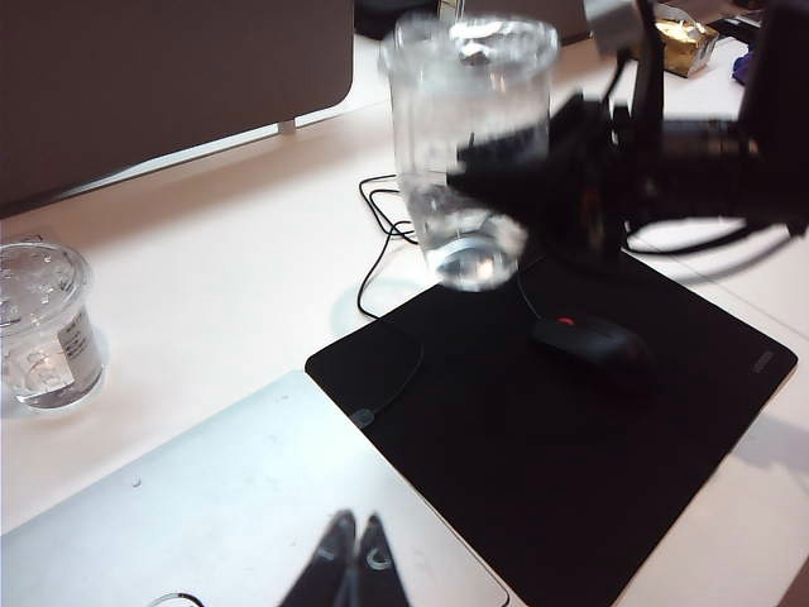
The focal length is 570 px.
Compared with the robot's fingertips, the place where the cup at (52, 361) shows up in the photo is higher.
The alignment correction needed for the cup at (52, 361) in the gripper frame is 244 millimeters left and 147 millimeters down.
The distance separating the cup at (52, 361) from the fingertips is 387 millimeters.
